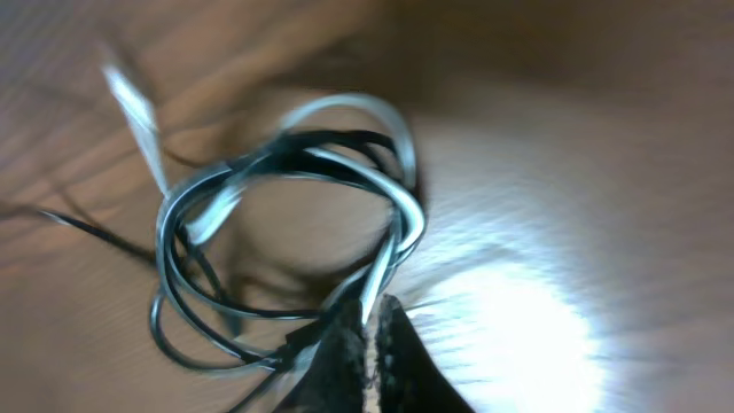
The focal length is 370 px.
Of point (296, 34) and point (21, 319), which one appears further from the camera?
point (21, 319)

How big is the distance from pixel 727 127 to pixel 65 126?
29.7cm

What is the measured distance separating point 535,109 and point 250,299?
0.540 feet

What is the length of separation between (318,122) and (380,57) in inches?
1.48

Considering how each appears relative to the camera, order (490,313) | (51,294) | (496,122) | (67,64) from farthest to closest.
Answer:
(51,294), (67,64), (490,313), (496,122)

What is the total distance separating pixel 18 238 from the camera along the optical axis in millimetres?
245

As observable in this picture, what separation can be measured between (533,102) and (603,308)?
8.9 centimetres

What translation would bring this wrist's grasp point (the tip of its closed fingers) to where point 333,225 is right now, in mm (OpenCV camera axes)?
(-14, -25, 79)

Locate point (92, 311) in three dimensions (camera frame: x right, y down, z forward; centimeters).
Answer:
(-18.1, 7.1, 24.5)

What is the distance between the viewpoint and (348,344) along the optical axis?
71 mm

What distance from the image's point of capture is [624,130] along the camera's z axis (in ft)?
0.428

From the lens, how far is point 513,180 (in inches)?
5.75

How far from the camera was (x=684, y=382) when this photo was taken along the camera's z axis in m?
0.151

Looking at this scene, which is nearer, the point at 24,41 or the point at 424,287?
the point at 424,287

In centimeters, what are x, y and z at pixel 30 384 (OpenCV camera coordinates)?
(-26.7, 14.4, 29.6)

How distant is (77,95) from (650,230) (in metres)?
0.274

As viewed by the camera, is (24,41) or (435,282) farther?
(24,41)

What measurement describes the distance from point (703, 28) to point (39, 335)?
40.8 centimetres

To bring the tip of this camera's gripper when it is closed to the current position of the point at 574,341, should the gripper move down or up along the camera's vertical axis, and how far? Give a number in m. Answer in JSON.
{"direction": "down", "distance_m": 0.024}

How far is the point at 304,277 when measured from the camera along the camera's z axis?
188 millimetres

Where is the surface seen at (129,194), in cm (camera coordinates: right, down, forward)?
(-13.1, -0.6, 20.6)

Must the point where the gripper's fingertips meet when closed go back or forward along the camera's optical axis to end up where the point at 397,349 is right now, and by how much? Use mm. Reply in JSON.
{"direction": "back", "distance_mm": 25}

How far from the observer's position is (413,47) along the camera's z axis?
142mm

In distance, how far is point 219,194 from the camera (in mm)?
183

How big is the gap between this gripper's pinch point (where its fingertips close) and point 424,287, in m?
0.081

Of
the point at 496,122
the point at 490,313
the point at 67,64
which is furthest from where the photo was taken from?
the point at 67,64

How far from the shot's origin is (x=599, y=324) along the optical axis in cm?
15.3
